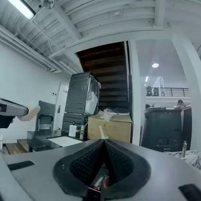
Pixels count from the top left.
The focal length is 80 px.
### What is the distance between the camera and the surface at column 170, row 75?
Approximately 3.857 m

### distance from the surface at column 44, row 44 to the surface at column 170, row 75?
Approximately 6.416 m

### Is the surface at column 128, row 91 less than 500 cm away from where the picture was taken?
Yes

